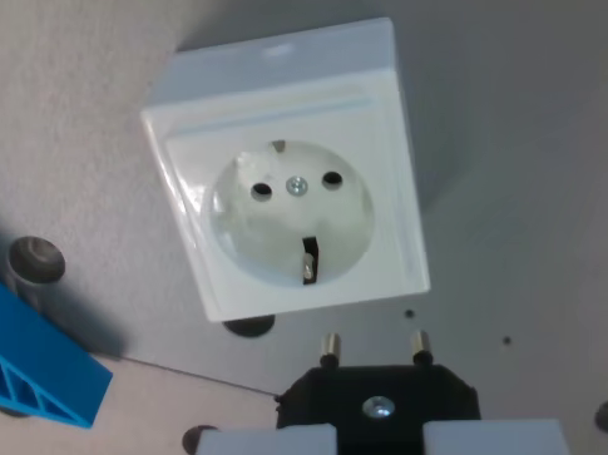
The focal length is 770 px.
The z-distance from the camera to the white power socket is 19.6 centimeters.
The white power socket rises 5.0 centimeters from the table.
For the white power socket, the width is 5.8 centimeters.
